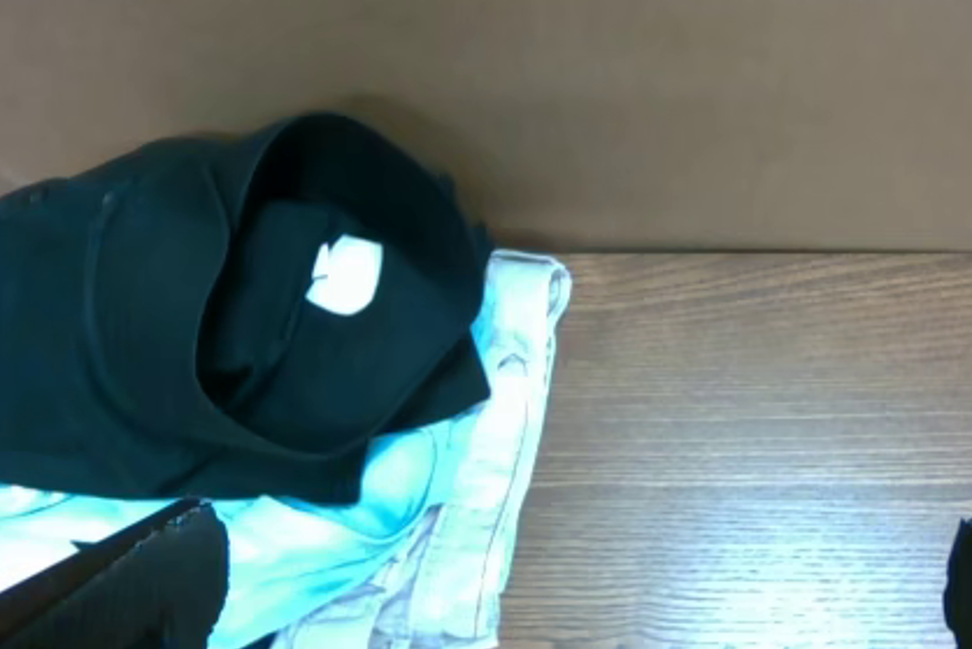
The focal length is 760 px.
The sideways correction needed to align the end effector with the fabric @ (126,357) is 0.167 m to the left.
Along where the gripper points, the separation between its tips and the fabric @ (126,357) is 0.159 m.
